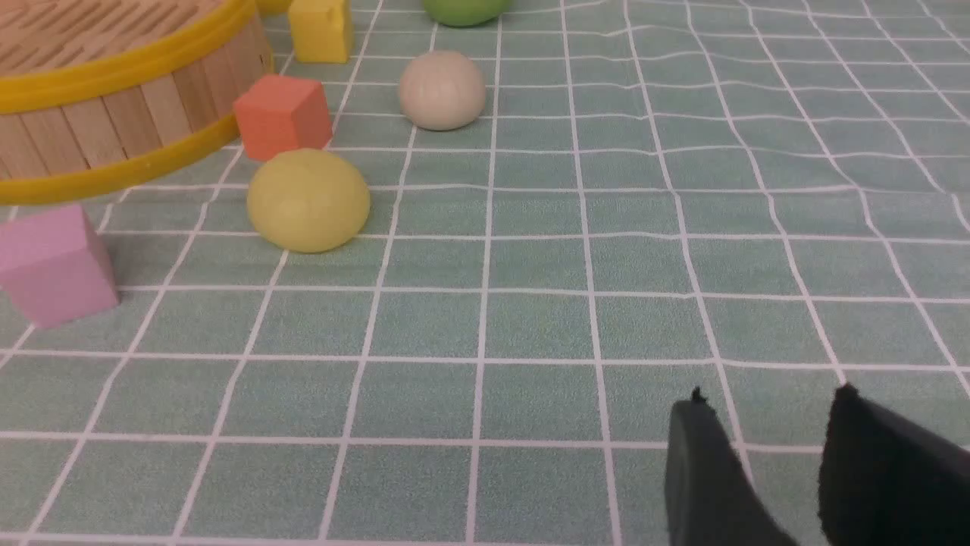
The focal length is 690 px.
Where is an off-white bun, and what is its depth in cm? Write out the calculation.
Pixel: (442, 89)
Edges: (399, 90), (486, 90)
Size in pixels = 486 - 399 = 87 px
Physical size ≈ 5.1 cm
Depth = focal length * physical size / size in pixels = 690 * 5.1 / 87 = 40.4 cm
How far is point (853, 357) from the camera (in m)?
0.27
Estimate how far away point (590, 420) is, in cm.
25.3
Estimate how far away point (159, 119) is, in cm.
36.4
